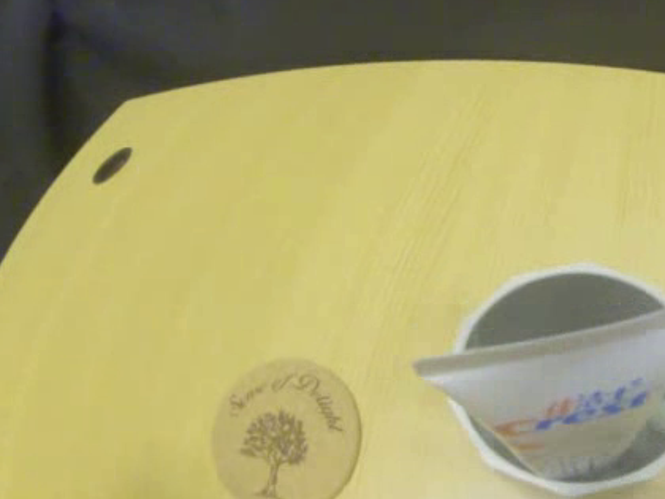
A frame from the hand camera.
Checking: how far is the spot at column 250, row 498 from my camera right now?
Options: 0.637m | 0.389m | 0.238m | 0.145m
0.238m
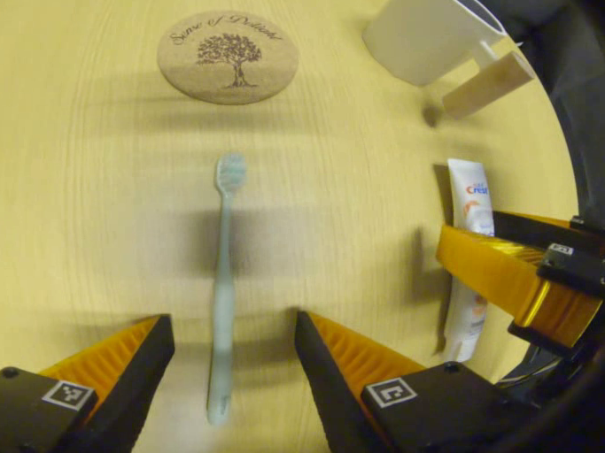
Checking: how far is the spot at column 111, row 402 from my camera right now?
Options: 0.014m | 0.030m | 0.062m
0.062m
